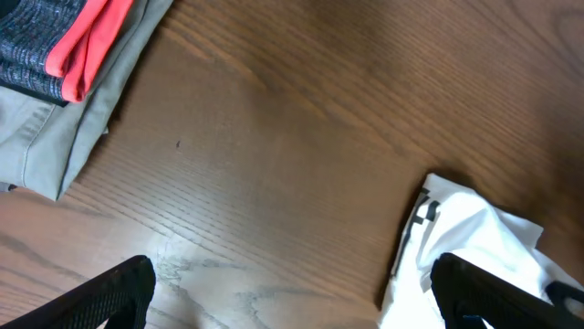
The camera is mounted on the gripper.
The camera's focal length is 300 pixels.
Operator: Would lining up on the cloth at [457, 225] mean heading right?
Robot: Yep
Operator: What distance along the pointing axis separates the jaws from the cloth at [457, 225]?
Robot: Approximately 178 millimeters
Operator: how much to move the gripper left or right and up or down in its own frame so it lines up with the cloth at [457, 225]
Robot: 171 millimeters to the right and 119 millimeters down
